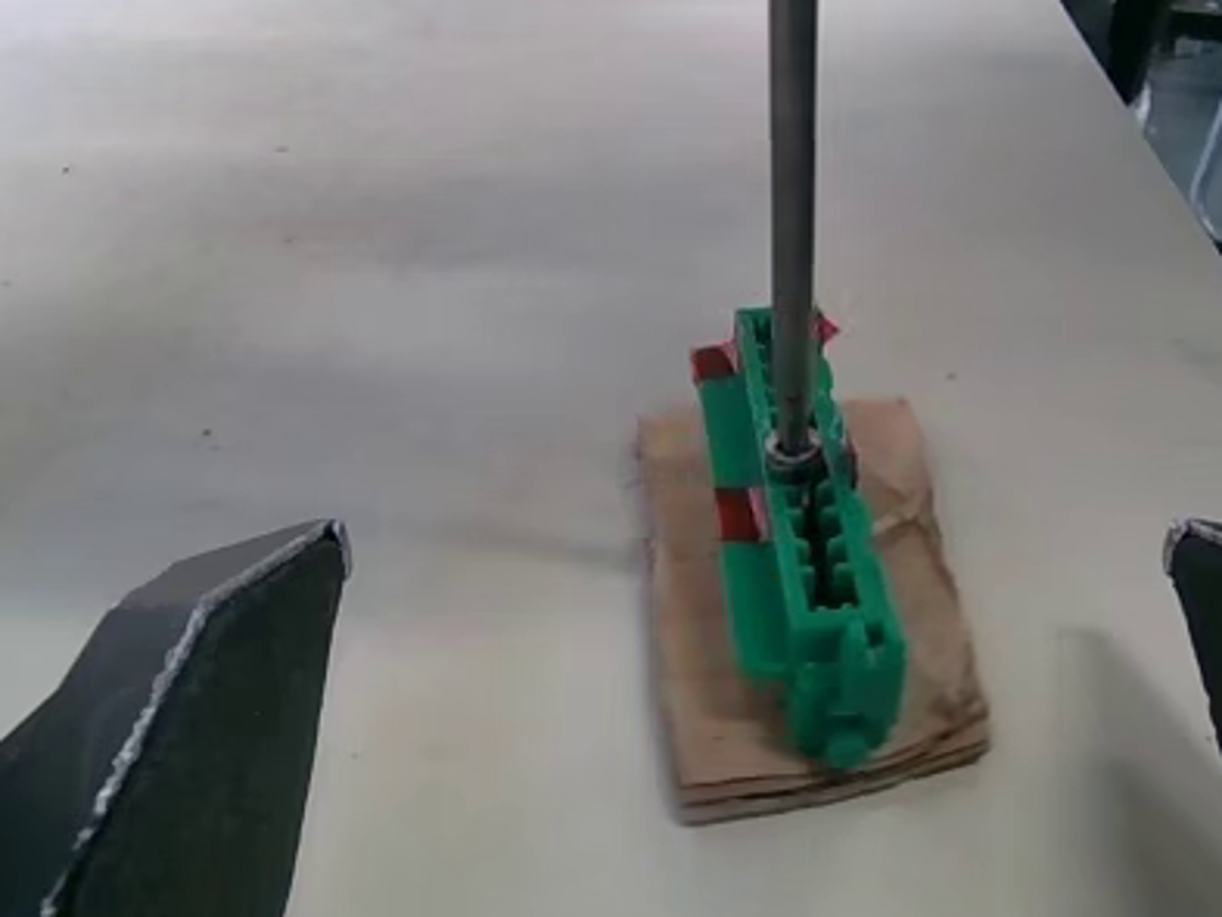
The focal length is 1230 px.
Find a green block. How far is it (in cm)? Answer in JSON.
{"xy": [813, 620], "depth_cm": 10.0}
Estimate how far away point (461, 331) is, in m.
0.151
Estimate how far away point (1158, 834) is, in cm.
9.8
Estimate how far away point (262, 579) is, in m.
0.082
